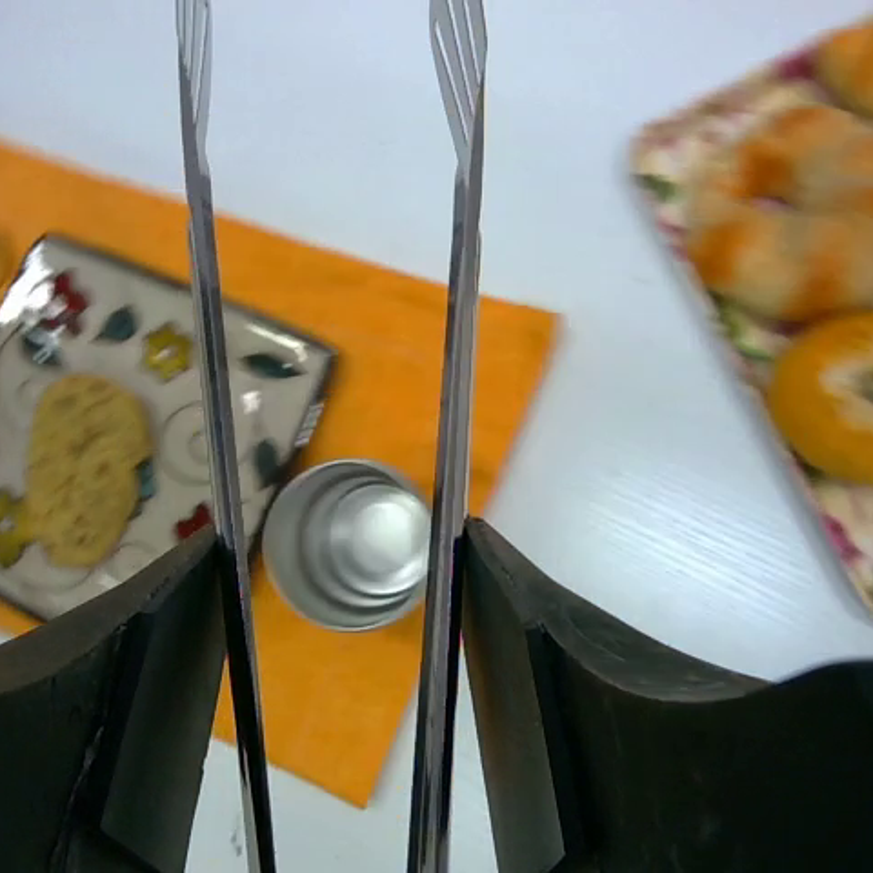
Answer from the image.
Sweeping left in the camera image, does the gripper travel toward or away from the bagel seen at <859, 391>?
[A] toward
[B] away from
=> [B]
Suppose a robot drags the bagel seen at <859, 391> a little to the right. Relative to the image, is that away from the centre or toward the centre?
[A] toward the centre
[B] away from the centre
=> [B]
